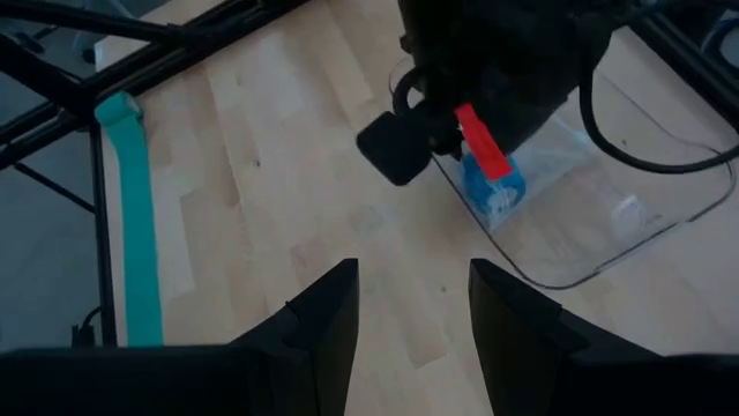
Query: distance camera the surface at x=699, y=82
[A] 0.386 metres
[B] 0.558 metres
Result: A
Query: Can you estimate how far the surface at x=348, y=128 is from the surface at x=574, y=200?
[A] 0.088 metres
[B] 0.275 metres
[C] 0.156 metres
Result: B
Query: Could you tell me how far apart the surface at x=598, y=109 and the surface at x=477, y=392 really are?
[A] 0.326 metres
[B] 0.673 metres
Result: A
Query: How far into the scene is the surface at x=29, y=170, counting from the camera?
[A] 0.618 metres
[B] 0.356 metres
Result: A
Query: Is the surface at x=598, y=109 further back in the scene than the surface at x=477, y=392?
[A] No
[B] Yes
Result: B
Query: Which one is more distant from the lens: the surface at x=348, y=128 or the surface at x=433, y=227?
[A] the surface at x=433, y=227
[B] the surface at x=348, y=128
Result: B
